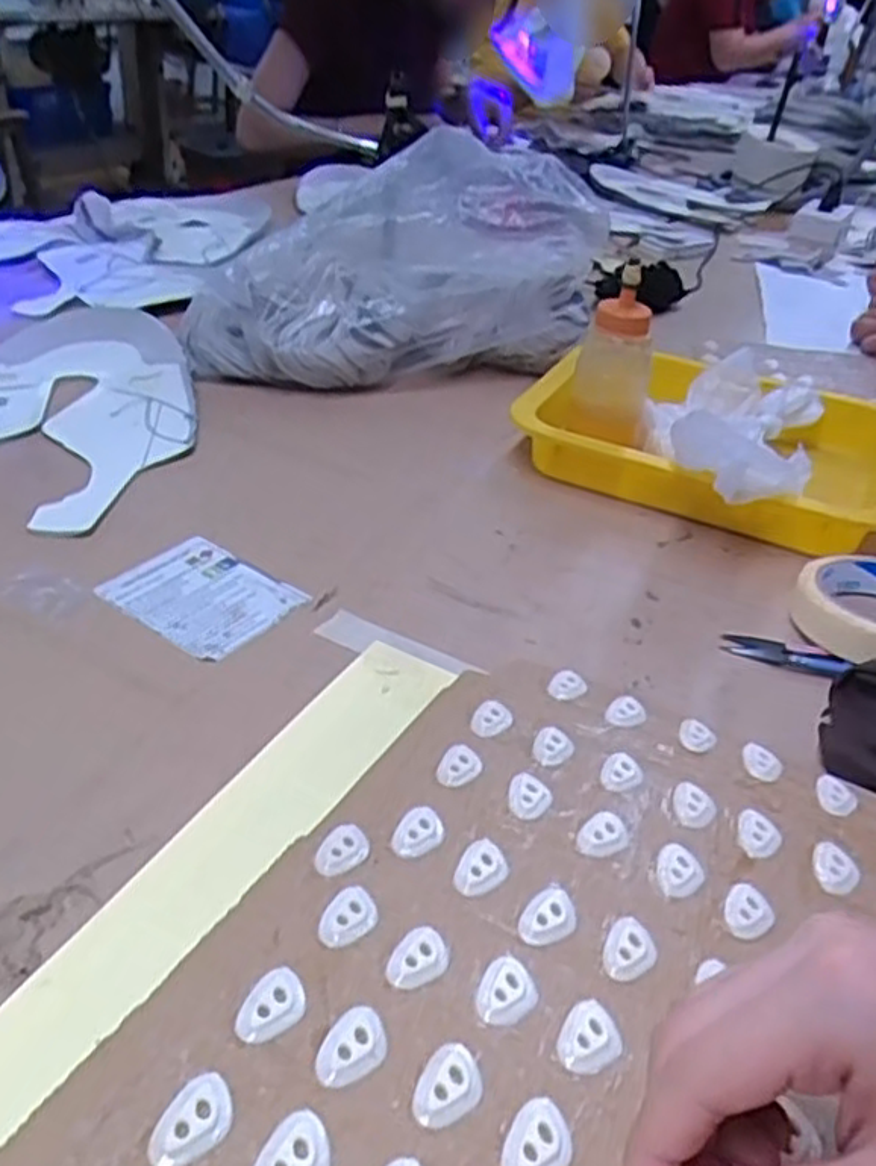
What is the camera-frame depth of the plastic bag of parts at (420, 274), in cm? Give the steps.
Edges: (205, 277), (606, 243)
True size parallel to the image plane ≈ 31.9 cm
Size in the image = sqrt((606 - 205)^2 + (277 - 243)^2) = 402 px
Focal length ≈ 920 px
Distance from the camera = focal length * true size / size in the image = 920 * 31.9 / 402 = 73.0 cm
